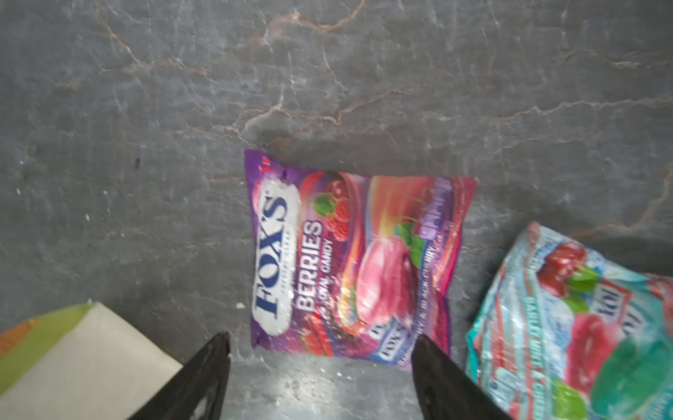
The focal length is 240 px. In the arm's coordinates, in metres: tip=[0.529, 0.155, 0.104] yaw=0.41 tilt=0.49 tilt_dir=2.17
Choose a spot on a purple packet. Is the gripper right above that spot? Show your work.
Purple packet: at (357, 261)
Spot straight below the gripper: (328, 297)
Gap right in the picture ≈ 0.018 m
Gap up in the picture ≈ 0.021 m
Picture right, in the arm's axes = (cos(yaw), sin(yaw)) = (cos(0.41), sin(0.41)) = (0.917, 0.399)
Picture up, in the arm's axes = (-sin(yaw), cos(yaw)) = (-0.399, 0.917)
Move = gap right × picture right + gap up × picture up = 0.018 × (0.917, 0.399) + 0.021 × (-0.399, 0.917) = (0.008, 0.026) m
Target = tip + move = (0.529, 0.155) + (0.008, 0.026) = (0.537, 0.181) m
Distance to move = √(0.008² + 0.026²) = 0.027 m
Lined up (within 0.02 m)? 0.027 ≥ 0.02, so no
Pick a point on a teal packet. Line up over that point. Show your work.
Teal packet: at (583, 319)
Spot straight below the gripper: (328, 297)
Gap right in the picture ≈ 0.147 m
Gap up in the picture ≈ -0.010 m
Picture right, in the arm's axes = (cos(yaw), sin(yaw)) = (cos(0.41), sin(0.41)) = (0.917, 0.399)
Picture up, in the arm's axes = (-sin(yaw), cos(yaw)) = (-0.399, 0.917)
Move = gap right × picture right + gap up × picture up = 0.147 × (0.917, 0.399) + (-0.010) × (-0.399, 0.917) = (0.139, 0.049) m
Target = tip + move = (0.529, 0.155) + (0.139, 0.049) = (0.668, 0.204) m
Distance to move = √(0.139² + 0.049²) = 0.147 m
Lined up already (within 0.02 m)? 0.147 ≥ 0.02, so no
